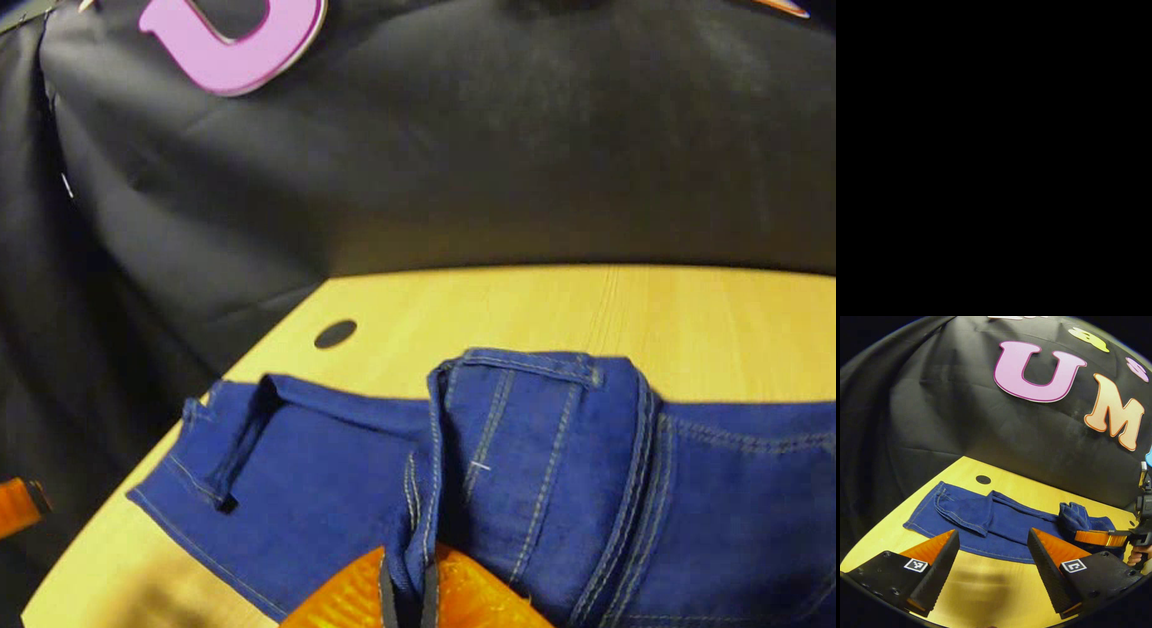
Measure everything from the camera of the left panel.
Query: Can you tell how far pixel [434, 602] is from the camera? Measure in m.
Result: Approximately 0.08 meters.
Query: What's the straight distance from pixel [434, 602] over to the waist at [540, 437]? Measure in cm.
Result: Approximately 10 centimeters.
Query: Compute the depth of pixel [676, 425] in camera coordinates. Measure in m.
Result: Approximately 0.16 meters.
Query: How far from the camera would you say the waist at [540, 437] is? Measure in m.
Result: Approximately 0.16 meters.
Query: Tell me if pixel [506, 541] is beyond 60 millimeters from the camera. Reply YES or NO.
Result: YES.
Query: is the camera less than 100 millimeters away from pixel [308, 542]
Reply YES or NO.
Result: NO.
